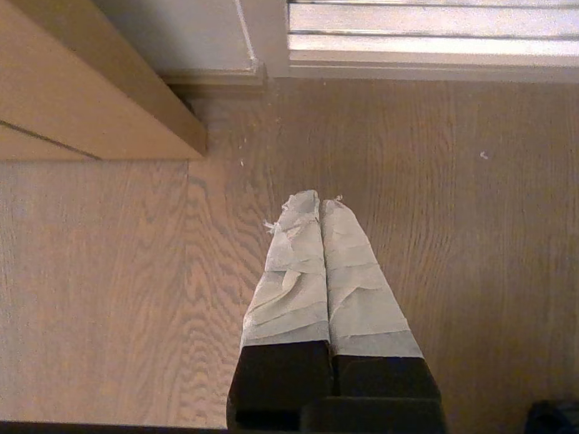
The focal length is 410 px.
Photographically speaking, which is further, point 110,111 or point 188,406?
point 188,406

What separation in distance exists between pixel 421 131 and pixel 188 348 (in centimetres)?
48.6

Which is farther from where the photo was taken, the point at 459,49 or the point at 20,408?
the point at 20,408

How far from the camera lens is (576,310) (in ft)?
1.993

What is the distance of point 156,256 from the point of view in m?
0.617

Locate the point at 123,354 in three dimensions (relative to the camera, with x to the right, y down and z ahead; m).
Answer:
(-0.257, 0.214, 0.614)

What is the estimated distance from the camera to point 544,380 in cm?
60.3

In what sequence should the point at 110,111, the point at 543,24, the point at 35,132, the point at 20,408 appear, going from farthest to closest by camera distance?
the point at 20,408
the point at 543,24
the point at 35,132
the point at 110,111

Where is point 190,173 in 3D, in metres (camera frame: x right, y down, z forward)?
(-0.153, -0.066, 0.621)

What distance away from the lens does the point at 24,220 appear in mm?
623

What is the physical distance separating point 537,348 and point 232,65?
604 millimetres

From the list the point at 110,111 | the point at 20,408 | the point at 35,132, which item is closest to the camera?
the point at 110,111

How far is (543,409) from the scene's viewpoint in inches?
22.51

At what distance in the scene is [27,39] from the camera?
22.5cm

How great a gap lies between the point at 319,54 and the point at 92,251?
17.76 inches

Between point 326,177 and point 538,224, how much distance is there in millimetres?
326

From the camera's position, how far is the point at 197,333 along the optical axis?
61.3 cm

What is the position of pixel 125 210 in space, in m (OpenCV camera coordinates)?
(-0.255, -0.010, 0.621)

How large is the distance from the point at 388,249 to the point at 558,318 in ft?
0.893

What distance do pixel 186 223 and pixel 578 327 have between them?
0.608 metres

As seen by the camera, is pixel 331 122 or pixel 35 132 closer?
pixel 35 132

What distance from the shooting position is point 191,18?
0.426m

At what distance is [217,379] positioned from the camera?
61.0 centimetres
